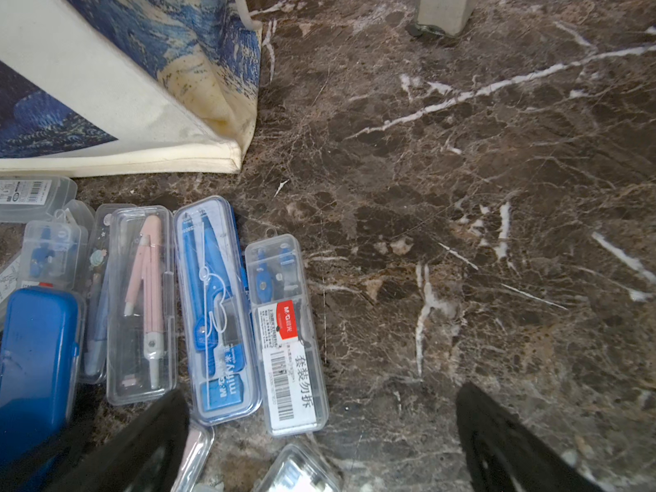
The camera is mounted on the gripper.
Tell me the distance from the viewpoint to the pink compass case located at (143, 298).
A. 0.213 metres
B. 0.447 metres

A

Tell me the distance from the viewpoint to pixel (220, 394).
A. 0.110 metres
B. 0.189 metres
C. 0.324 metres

B

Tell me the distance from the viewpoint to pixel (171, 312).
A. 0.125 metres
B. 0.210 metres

B

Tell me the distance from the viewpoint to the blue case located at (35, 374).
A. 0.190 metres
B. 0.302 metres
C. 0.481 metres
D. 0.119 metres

A

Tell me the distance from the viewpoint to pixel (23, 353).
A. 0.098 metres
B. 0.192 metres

B

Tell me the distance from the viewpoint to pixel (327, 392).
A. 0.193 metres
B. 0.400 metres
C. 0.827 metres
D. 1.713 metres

A

